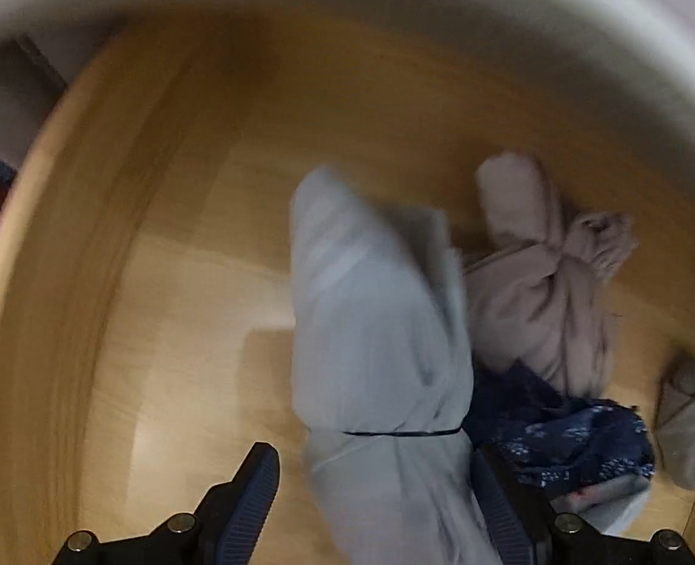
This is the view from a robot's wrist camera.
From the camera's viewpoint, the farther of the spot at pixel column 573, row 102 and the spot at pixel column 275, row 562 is the spot at pixel column 573, row 102.
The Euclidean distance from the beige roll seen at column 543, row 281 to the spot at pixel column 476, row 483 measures 80mm.
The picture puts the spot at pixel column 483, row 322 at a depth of 133mm.
